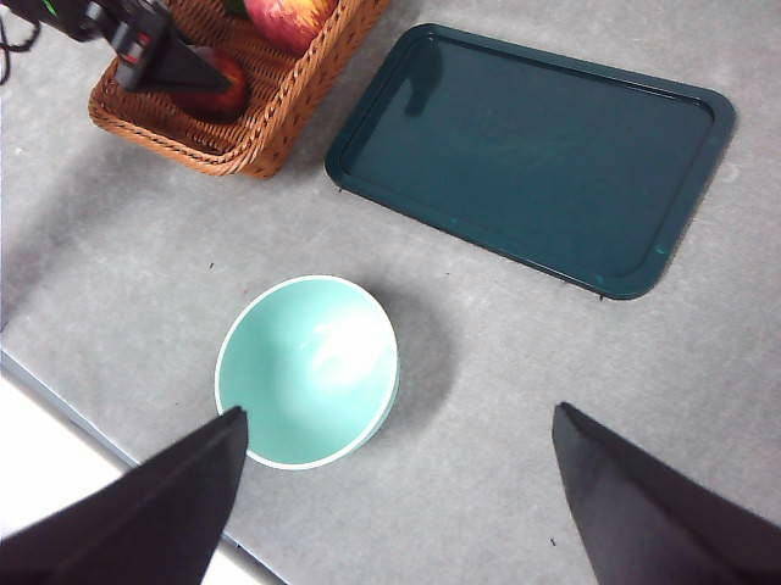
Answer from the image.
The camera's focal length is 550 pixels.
Someone wants to drag the dark green tray near [568, 165] to the wicker basket near [253, 145]. Do they drag it right or left in the picture?
Answer: left
in the photo, does the teal bowl near [308, 362] have to go down or up to get to the wicker basket near [253, 145]?
Answer: up
How do I get the teal bowl near [308, 362] to the location of the dark green tray near [568, 165]? Answer in camera directions: left/right, up/down, forward/back.
Answer: right: 18.5 centimeters, up: 14.1 centimeters, back: 0.2 centimeters
